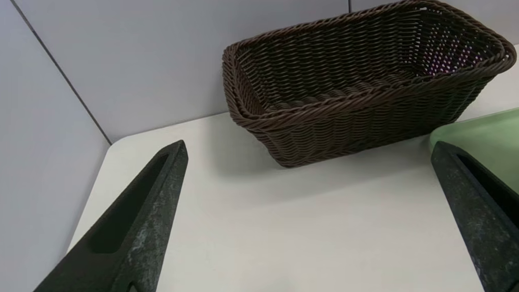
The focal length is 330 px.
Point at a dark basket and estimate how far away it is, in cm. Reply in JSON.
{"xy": [364, 80], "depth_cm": 49.2}
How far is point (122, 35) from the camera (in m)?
0.428
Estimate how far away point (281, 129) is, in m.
0.319
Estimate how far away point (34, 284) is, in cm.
32.8
